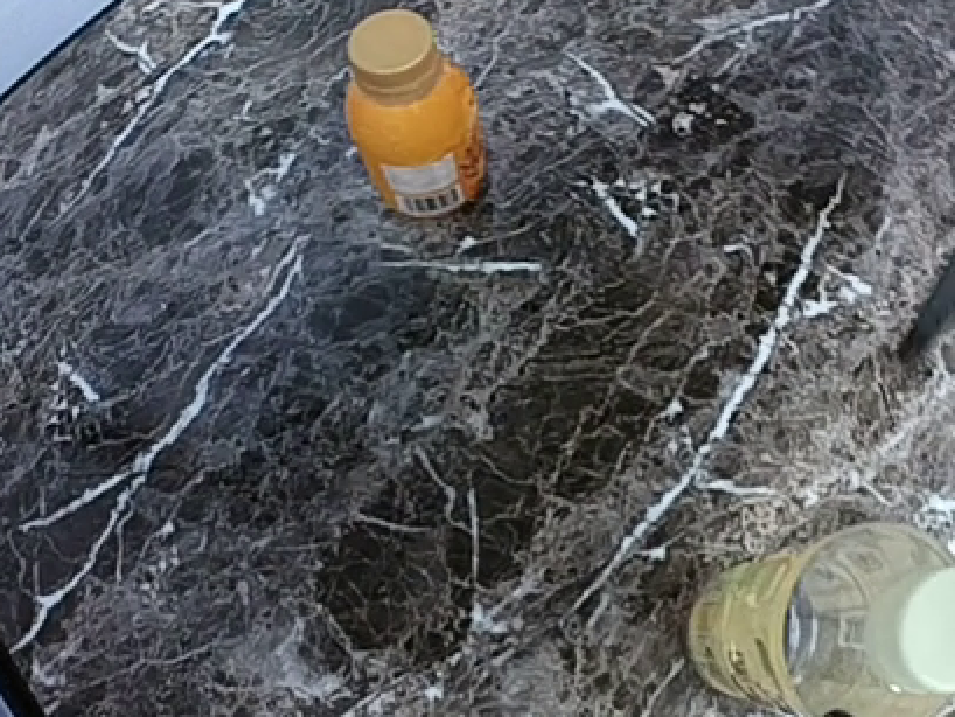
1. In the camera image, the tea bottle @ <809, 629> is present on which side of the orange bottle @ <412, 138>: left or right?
right
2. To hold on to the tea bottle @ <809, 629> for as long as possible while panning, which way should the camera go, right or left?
right
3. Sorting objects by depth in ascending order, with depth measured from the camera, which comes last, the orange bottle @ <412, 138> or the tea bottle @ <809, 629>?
the orange bottle
